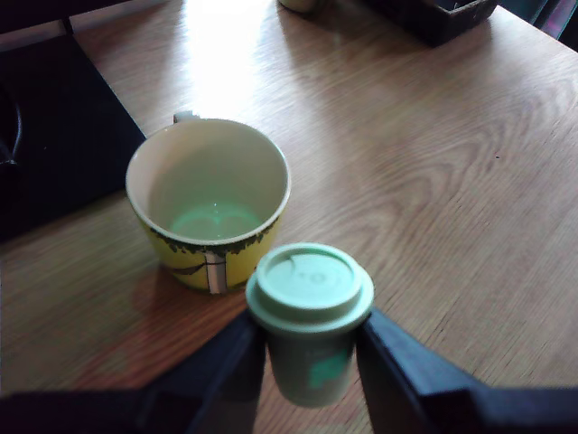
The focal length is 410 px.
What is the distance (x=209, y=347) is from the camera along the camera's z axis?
99mm

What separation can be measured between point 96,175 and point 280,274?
230 mm

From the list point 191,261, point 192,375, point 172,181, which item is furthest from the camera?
point 172,181

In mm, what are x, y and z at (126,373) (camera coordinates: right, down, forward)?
(-89, 87, 228)

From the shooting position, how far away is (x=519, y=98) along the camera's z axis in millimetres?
413

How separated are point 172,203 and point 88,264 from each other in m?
0.067

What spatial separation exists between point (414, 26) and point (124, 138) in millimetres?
324

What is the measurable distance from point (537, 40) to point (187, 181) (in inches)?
18.00

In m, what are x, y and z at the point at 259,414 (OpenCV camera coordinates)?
(-0.015, 0.107, 0.223)

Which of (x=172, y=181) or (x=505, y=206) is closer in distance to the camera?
(x=172, y=181)

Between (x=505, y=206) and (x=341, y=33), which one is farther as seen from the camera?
(x=341, y=33)

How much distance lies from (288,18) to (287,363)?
0.418 meters

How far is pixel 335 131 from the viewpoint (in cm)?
35.5

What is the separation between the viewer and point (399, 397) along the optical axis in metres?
0.085

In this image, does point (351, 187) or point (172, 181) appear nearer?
point (172, 181)

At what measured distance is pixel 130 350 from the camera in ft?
0.773

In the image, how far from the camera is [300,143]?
34.2 cm

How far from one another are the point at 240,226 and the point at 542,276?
219 millimetres

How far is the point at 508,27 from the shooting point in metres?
0.486

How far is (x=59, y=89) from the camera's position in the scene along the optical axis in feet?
1.081

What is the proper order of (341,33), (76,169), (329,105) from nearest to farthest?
(76,169), (329,105), (341,33)

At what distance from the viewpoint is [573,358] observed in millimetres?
265

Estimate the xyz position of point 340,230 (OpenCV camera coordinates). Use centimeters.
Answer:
(3.8, 0.9, 29.9)
